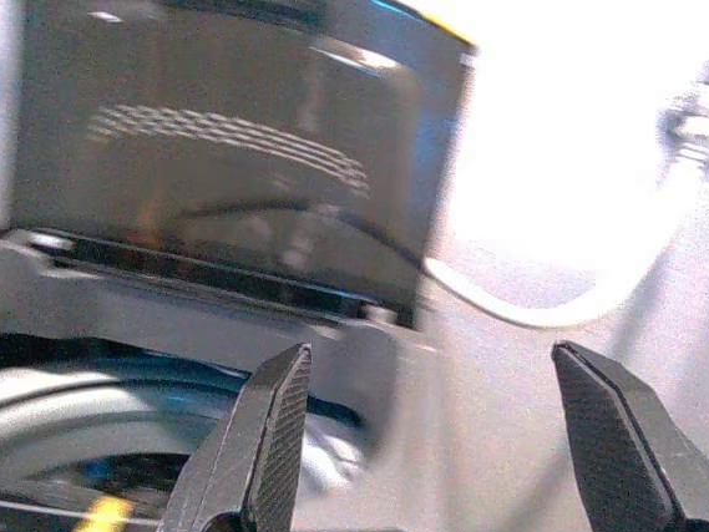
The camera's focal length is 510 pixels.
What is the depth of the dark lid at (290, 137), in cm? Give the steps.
Real span: about 41.6 cm
Endpoints: (22, 75), (442, 172)
Span in the image = sqrt((442 - 22)^2 + (172 - 75)^2) = 431 px
Distance from the camera = focal length * real span / span in the image = 510 * 41.6 / 431 = 49.2 cm
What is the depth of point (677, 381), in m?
0.603
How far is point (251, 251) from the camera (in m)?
0.501
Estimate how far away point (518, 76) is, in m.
0.560
